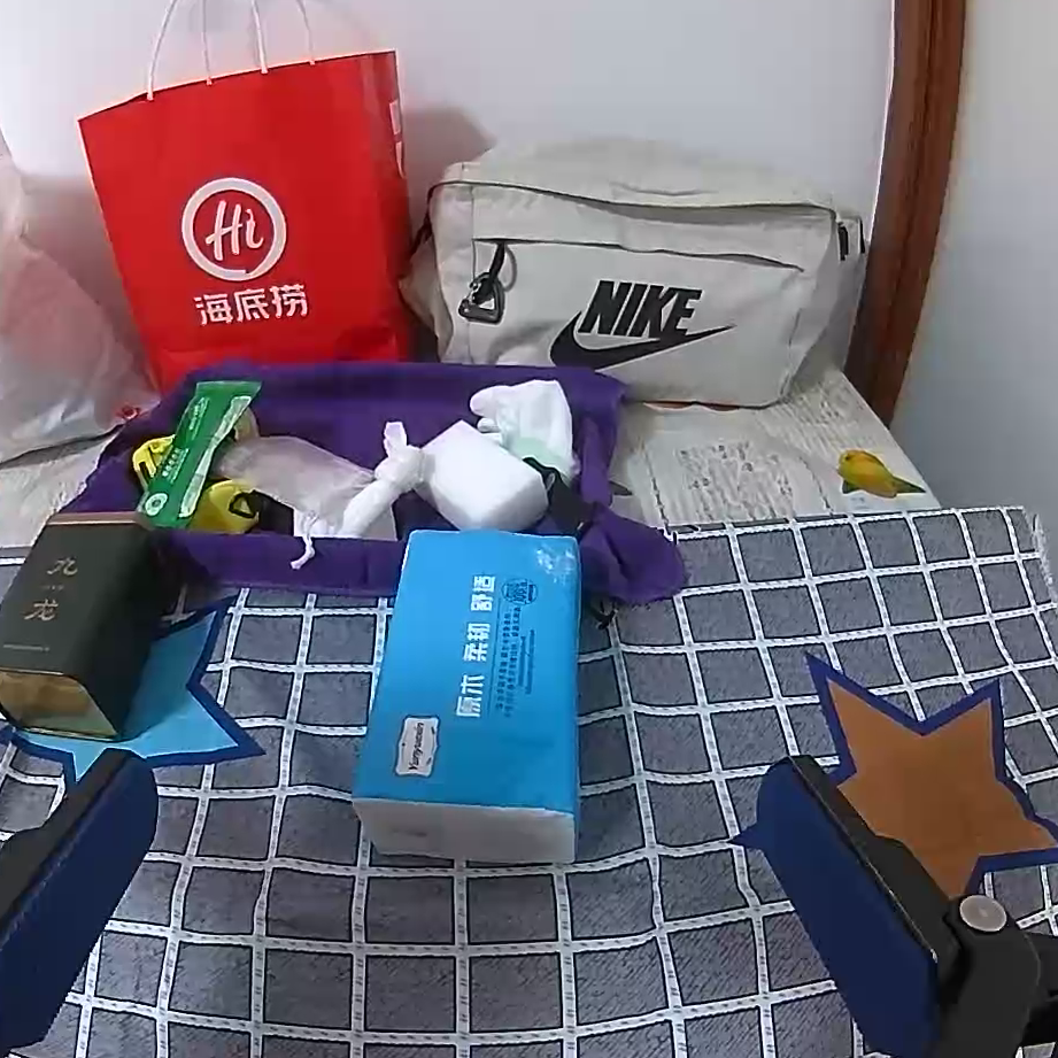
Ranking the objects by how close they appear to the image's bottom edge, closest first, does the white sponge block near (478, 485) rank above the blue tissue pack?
No
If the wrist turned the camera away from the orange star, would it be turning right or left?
Left
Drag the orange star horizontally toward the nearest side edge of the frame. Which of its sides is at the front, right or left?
Right
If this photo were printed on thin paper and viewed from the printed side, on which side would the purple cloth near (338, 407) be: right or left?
Left
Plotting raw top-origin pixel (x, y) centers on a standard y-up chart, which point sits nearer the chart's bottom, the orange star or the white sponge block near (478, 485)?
The white sponge block
